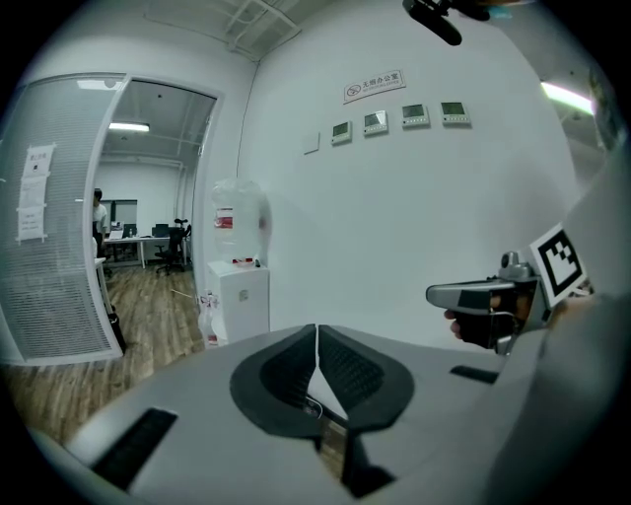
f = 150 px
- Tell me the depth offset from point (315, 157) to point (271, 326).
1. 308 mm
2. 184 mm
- 1. 308 mm
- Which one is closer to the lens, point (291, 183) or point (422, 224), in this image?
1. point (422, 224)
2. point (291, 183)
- 1. point (422, 224)
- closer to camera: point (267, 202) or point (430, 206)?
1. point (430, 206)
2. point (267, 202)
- 1. point (430, 206)
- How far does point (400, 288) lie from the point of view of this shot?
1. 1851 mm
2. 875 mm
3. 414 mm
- 3. 414 mm
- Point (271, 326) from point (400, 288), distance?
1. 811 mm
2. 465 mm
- 1. 811 mm
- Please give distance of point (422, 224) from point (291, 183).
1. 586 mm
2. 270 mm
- 1. 586 mm
